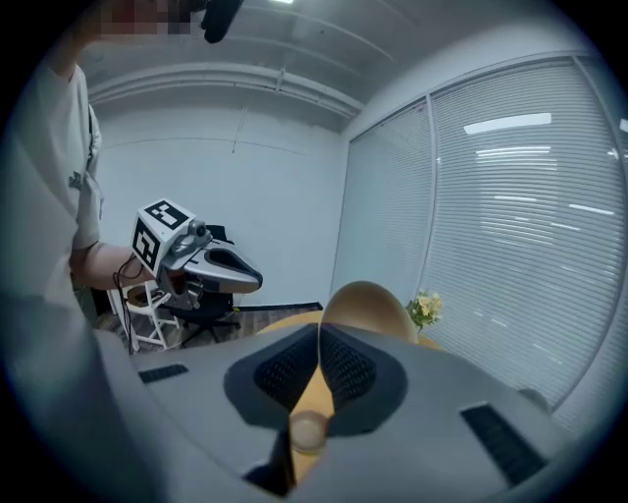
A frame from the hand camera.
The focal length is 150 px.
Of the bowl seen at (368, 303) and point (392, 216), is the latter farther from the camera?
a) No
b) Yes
b
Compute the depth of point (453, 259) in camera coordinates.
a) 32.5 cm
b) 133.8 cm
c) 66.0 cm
c
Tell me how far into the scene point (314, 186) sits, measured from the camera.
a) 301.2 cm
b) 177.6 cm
b
